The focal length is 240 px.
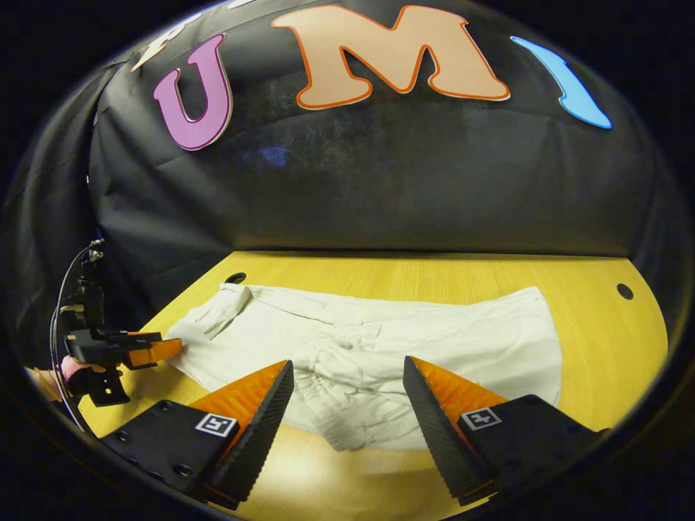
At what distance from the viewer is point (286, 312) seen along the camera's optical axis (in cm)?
36.2

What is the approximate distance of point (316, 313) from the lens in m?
0.350

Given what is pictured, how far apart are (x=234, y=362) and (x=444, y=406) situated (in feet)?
0.958

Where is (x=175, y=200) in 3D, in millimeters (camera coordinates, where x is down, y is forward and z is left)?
(-169, 426, 412)

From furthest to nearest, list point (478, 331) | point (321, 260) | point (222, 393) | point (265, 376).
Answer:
point (321, 260) → point (478, 331) → point (265, 376) → point (222, 393)

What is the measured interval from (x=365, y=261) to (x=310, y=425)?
36.8 cm

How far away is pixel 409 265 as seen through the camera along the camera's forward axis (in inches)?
17.43

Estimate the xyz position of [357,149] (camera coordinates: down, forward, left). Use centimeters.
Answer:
(-21.3, 35.1, -1.7)

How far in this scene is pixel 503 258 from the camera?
397mm

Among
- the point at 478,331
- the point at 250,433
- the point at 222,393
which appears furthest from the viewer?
the point at 478,331

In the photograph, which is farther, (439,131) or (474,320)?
(439,131)

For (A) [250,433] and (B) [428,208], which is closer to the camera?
(A) [250,433]

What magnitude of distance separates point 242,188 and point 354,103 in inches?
11.70

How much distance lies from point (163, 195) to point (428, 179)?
58.7 cm

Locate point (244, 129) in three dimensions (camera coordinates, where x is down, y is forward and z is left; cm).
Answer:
(-28.9, 34.9, 19.8)

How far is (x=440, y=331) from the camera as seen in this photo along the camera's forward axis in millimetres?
252

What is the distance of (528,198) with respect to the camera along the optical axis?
0.308m

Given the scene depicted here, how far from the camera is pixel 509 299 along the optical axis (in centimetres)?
25.4

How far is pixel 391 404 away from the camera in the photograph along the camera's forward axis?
0.182 metres

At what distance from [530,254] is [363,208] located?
0.378 metres

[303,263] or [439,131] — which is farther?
[303,263]

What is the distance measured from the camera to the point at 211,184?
0.420 meters

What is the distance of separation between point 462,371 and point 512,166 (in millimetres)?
364
